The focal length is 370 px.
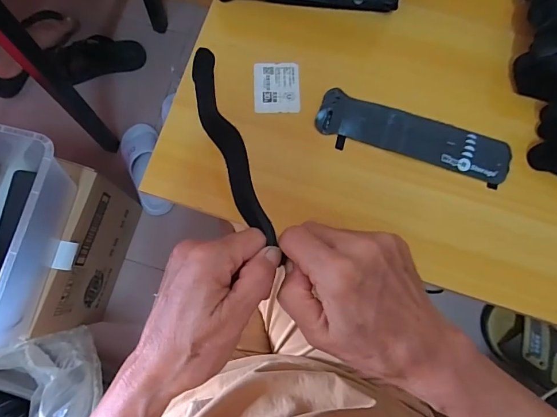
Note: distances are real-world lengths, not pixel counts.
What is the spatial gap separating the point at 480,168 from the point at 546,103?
0.360ft

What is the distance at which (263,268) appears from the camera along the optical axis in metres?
0.212

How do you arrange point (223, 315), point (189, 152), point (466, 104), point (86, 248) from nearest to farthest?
point (223, 315) < point (189, 152) < point (466, 104) < point (86, 248)

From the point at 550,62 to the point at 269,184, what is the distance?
0.296 metres

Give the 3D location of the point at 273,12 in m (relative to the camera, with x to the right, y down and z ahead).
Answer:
(-0.007, -0.225, 0.430)

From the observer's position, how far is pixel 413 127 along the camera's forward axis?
41.2cm

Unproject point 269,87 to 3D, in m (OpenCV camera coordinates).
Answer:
(-0.011, -0.131, 0.406)

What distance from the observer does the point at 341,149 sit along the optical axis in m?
0.399

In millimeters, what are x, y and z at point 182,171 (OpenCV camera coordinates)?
(-100, -38, 378)

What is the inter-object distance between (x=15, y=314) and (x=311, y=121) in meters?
0.453

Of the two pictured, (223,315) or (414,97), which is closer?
(223,315)

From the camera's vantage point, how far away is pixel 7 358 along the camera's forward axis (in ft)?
1.979

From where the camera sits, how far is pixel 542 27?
403mm

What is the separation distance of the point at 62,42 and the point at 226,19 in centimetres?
71.7

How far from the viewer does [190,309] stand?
19.7 cm

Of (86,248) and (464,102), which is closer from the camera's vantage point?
(464,102)

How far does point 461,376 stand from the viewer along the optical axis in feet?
0.723

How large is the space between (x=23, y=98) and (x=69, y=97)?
45.3cm

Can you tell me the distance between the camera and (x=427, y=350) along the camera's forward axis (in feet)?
0.706

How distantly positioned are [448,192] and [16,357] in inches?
28.16

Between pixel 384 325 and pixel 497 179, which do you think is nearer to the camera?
pixel 384 325

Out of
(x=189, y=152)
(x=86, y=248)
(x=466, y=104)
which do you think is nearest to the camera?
(x=189, y=152)

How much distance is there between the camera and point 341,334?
20.8cm
